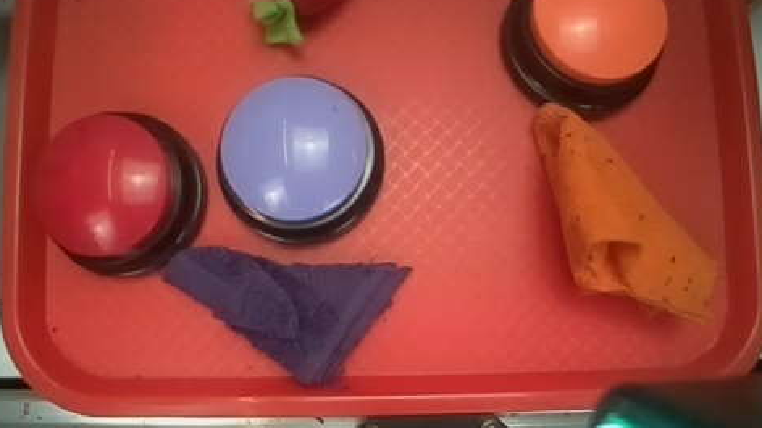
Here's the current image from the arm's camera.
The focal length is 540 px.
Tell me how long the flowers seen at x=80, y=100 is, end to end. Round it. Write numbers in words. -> no flowers visible
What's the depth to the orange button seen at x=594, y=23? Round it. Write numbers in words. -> twenty-six centimetres
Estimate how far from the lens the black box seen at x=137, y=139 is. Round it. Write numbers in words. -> not in view
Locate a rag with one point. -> x=617, y=228
